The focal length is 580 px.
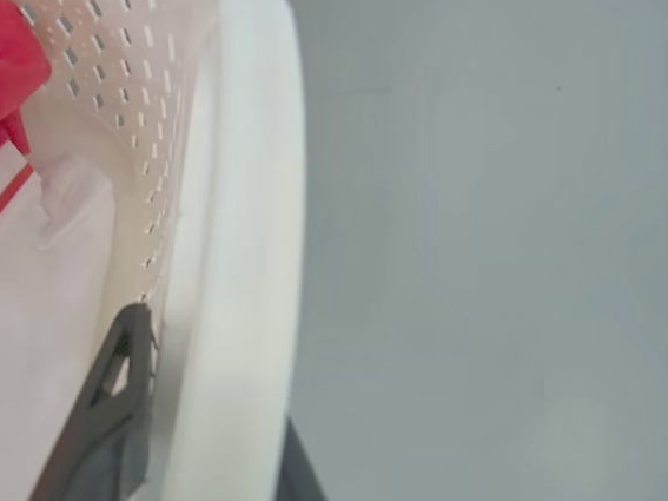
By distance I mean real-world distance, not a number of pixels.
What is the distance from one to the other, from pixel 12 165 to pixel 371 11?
0.546ft

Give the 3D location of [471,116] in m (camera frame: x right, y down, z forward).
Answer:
(0.052, -0.054, 0.258)

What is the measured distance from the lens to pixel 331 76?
0.249 meters

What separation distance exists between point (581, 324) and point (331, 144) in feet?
0.380

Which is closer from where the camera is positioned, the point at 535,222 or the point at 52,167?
the point at 52,167

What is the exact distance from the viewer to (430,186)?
0.249m

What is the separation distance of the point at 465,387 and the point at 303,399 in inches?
2.39

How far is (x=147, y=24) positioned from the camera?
0.443 ft

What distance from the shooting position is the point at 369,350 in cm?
23.3

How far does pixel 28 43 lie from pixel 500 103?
186mm

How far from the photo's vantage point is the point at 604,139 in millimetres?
266

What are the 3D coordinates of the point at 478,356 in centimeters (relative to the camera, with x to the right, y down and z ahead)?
(5.2, 4.0, 24.2)

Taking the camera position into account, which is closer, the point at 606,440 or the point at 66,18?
the point at 66,18

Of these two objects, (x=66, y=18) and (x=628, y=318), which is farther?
(x=628, y=318)

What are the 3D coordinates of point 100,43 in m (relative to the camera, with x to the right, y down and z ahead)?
(-0.063, -0.058, 0.152)

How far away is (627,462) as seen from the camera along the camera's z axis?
9.66 inches

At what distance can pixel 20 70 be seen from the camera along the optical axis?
13.5cm

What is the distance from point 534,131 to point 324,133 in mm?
82

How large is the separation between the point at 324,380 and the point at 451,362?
0.048 meters

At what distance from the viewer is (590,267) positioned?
10.08 inches

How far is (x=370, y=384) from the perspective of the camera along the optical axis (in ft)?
0.758
